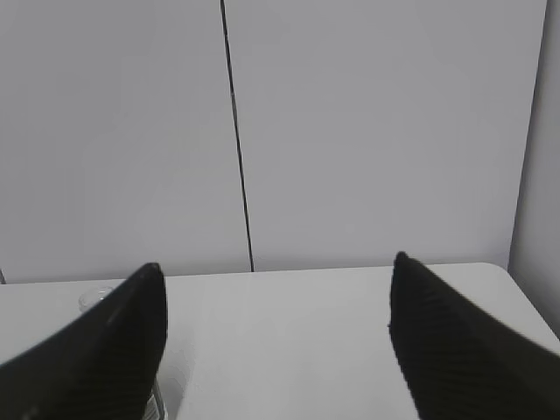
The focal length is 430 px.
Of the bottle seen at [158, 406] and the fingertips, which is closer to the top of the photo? The fingertips
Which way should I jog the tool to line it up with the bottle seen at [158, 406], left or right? Left
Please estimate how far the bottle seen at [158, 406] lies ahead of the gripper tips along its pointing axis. Around 18.0 cm
